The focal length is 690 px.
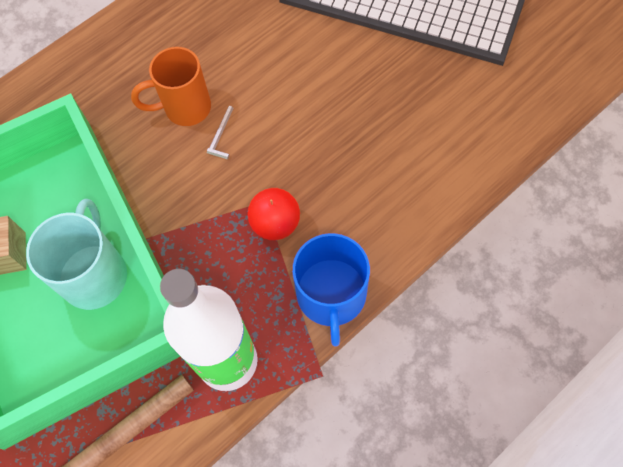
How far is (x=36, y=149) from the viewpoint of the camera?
982 mm

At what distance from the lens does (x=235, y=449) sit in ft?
4.81

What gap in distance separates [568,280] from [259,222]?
97.1 centimetres

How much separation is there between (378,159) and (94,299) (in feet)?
1.39

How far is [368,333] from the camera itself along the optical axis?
61.19 inches

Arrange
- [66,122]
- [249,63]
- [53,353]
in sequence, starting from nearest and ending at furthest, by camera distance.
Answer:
[53,353], [66,122], [249,63]

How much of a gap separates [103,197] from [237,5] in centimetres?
37.4

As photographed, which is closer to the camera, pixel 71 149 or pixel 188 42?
pixel 71 149

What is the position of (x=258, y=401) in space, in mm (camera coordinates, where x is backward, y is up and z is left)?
(-850, -206, 66)

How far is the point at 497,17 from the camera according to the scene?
3.417ft

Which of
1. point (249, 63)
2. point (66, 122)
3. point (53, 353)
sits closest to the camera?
point (53, 353)

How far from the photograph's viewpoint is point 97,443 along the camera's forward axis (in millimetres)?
813

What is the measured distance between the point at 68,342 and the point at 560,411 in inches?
33.78

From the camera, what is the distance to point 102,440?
813 mm

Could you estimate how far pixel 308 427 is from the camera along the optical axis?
1.48 m

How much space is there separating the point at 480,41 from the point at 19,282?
73.6cm

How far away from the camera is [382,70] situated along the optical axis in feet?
3.38

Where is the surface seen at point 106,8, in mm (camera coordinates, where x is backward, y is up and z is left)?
(-1091, 355, 324)

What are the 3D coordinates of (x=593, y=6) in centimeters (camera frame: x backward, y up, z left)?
(-106.5, 35.0, -43.5)

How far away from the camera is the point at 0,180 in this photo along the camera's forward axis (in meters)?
0.97

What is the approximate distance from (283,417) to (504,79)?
0.85 m
